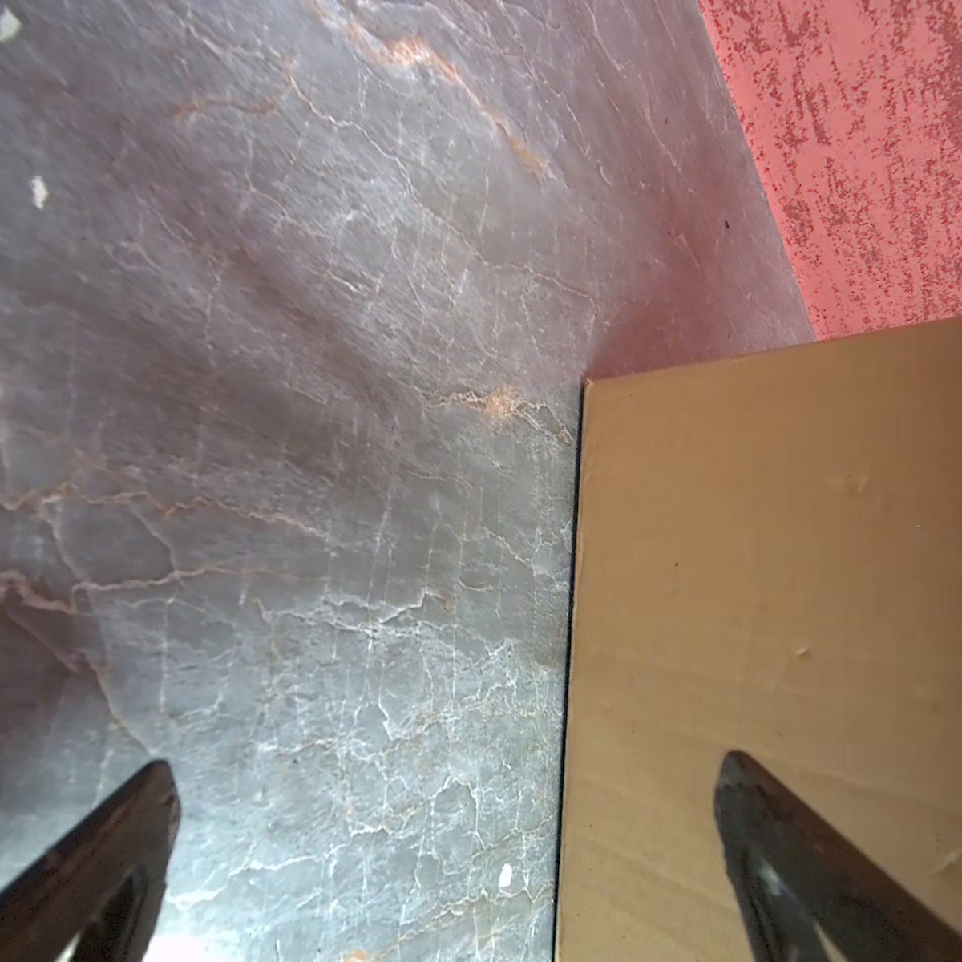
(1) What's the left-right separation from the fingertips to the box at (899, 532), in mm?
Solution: right 125
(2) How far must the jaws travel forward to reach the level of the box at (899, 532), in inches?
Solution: 2.5
